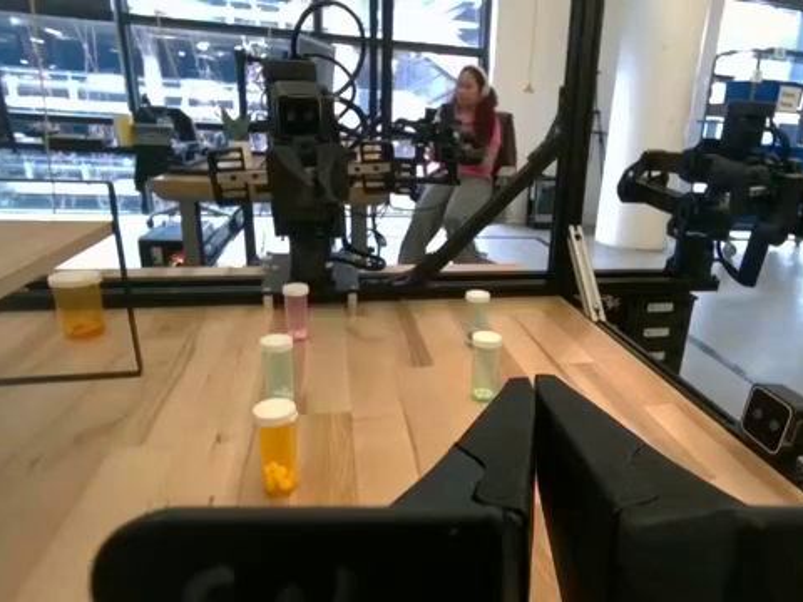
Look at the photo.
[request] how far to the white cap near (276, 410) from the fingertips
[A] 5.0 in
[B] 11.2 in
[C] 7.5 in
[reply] [B] 11.2 in
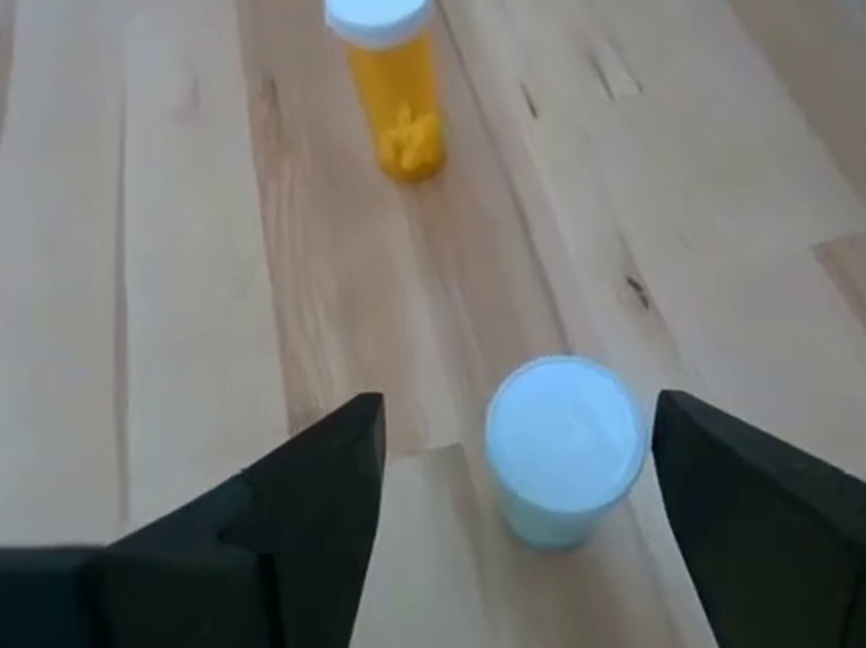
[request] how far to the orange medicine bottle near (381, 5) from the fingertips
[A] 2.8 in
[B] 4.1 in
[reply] [B] 4.1 in
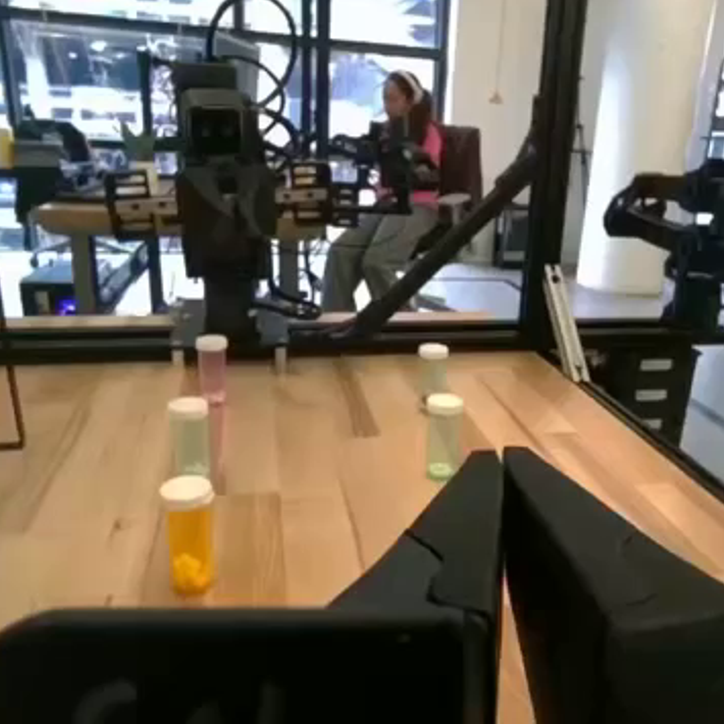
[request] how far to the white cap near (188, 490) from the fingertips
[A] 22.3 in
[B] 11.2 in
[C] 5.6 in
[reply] [B] 11.2 in
